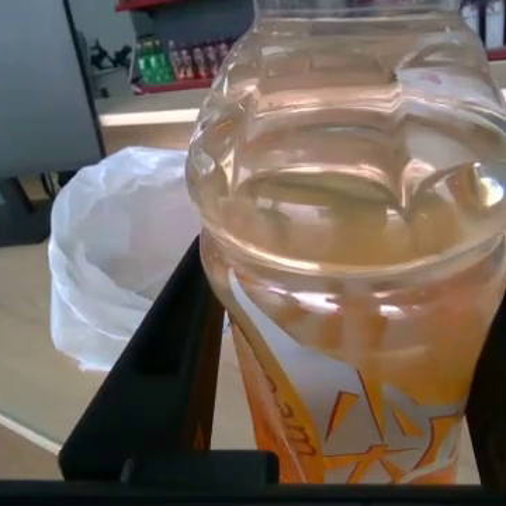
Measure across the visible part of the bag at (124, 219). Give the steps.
Real size: about 25.5 cm
Edge pixels: (52, 331), (169, 151)
Size in pixels = sqrt((169 - 52)^2 + (331 - 151)^2) = 215 px
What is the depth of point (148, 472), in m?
0.06
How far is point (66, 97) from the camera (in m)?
0.75
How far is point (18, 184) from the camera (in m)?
0.88
